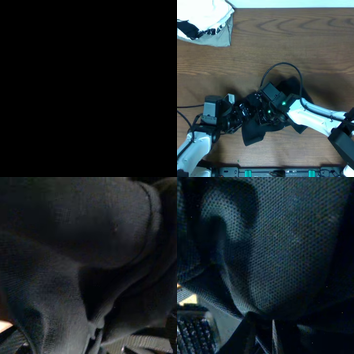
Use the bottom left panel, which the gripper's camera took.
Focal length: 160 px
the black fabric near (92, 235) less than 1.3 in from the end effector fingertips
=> Nope
